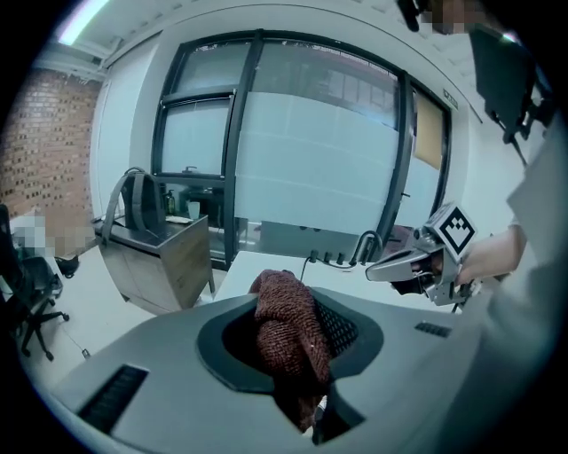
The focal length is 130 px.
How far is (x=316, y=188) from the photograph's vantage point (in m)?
1.153

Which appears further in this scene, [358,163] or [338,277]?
[358,163]

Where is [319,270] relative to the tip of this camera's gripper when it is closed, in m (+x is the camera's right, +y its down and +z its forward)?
(0.206, 0.219, 0.720)

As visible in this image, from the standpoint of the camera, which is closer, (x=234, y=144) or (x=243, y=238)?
(x=234, y=144)

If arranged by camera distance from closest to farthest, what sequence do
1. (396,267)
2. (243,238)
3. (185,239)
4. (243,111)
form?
(396,267) → (185,239) → (243,111) → (243,238)

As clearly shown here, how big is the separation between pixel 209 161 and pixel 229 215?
0.521m

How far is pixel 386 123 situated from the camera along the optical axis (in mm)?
917

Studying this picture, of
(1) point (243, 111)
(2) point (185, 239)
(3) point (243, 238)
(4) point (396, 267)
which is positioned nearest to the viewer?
(4) point (396, 267)

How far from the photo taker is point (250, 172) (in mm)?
1102

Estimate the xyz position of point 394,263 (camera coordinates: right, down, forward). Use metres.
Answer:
(0.180, 0.060, 0.184)

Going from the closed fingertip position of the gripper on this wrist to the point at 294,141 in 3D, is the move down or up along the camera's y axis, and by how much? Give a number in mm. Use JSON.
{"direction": "up", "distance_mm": 777}

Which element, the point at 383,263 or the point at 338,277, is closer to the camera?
the point at 383,263

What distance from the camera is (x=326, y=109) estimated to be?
0.909 m

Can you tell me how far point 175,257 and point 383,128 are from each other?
1887 millimetres

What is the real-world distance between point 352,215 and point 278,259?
881mm

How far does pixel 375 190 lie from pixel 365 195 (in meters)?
0.132

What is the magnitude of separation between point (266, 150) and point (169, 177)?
100.1cm

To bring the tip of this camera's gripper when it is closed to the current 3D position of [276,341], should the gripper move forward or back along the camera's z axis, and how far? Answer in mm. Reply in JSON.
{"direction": "back", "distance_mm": 57}

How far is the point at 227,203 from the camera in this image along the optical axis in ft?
3.709

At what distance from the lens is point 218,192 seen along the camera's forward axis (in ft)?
3.750

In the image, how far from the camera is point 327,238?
1.346 m

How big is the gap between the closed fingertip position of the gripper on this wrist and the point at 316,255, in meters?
0.779

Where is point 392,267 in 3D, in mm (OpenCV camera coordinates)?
(178, 66, 185)

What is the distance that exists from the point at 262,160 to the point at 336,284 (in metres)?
1.094

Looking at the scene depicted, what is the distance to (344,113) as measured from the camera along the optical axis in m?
0.915

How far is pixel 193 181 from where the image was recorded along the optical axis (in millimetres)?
1063

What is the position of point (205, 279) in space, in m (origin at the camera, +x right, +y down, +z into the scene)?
(-0.616, 0.402, 0.909)
